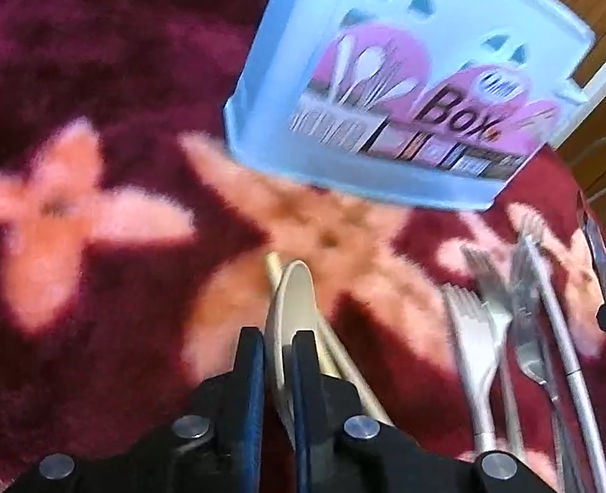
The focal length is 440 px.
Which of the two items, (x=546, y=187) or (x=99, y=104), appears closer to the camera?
(x=99, y=104)

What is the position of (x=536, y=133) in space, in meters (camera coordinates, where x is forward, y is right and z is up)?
(0.235, 0.143, 0.067)

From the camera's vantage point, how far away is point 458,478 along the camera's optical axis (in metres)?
0.070

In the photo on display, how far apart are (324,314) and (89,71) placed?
180 mm

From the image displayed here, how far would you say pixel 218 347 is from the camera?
0.485 feet

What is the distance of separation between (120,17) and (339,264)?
0.224 metres

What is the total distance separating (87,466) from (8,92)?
0.193m

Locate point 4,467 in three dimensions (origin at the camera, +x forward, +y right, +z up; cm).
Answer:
(9.2, -8.4, -6.4)

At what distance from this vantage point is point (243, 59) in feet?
0.914

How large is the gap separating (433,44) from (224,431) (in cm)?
16.7

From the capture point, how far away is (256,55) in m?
0.206

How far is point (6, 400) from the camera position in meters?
0.103

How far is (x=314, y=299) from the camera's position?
0.174 metres

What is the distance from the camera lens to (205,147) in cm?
20.8

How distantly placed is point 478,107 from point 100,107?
0.189m

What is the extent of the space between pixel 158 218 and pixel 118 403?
78 mm

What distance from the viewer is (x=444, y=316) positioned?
0.666 ft

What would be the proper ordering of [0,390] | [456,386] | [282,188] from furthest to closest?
1. [282,188]
2. [456,386]
3. [0,390]

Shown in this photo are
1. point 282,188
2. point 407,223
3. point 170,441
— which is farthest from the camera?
point 407,223

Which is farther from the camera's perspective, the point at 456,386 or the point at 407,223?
the point at 407,223

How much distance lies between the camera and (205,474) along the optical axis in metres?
0.071

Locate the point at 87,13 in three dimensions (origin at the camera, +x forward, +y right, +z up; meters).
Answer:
(0.244, -0.146, 0.159)

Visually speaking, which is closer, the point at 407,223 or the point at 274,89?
the point at 274,89
